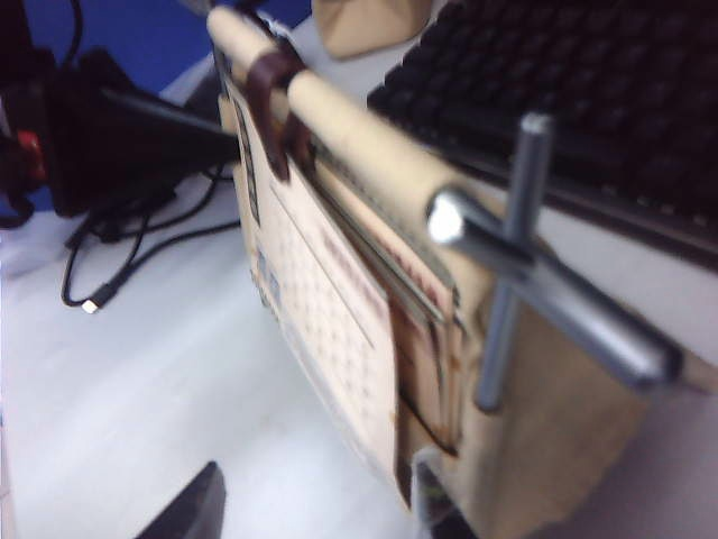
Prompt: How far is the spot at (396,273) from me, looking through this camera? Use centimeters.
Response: 12.7 centimeters.

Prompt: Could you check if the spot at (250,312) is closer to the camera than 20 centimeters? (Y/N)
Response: N.

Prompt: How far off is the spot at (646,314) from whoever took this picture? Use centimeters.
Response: 21.3 centimeters.

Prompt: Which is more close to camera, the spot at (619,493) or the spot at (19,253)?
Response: The spot at (619,493).

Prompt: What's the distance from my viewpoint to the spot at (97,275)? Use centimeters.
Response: 40.6 centimeters.

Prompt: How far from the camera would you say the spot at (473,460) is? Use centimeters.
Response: 12.4 centimeters.

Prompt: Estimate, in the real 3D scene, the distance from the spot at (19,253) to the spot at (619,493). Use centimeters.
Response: 46.0 centimeters.

